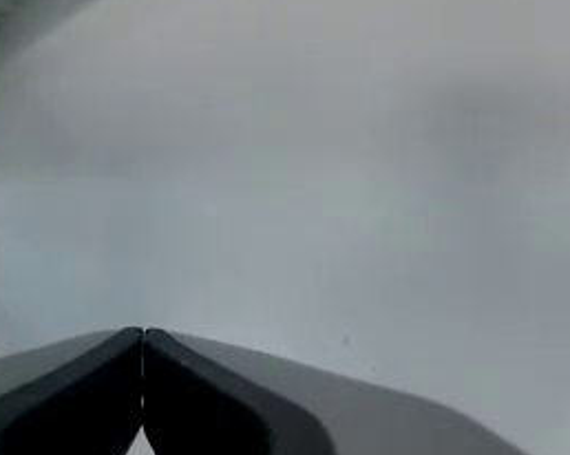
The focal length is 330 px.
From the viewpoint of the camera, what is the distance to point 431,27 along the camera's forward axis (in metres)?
0.521

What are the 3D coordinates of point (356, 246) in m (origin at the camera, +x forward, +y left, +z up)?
(0.563, -0.113, -0.030)

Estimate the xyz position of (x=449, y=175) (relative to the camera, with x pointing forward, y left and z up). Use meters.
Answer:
(0.512, -0.245, 0.069)

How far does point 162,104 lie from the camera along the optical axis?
29.99 inches

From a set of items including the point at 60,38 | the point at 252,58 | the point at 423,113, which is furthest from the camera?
the point at 60,38

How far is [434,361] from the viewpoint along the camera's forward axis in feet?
1.645

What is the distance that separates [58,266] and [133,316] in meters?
0.396

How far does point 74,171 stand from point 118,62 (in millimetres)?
386

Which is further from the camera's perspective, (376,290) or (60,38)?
(60,38)

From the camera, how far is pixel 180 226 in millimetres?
716

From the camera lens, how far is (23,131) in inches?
44.07

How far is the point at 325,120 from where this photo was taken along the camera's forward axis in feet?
1.949

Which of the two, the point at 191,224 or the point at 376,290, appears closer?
the point at 376,290

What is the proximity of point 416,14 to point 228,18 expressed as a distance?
409mm

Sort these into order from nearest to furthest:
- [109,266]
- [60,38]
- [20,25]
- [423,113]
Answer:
[423,113] → [109,266] → [60,38] → [20,25]

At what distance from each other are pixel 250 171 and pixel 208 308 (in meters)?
0.286

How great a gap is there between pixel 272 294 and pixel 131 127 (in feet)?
1.899

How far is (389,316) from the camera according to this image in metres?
0.533

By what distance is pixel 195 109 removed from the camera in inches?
28.14

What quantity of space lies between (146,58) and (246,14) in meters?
0.327

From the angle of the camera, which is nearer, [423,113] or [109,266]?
[423,113]

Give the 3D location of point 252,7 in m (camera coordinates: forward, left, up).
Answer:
(0.664, 0.040, 0.484)

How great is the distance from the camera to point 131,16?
0.848 metres
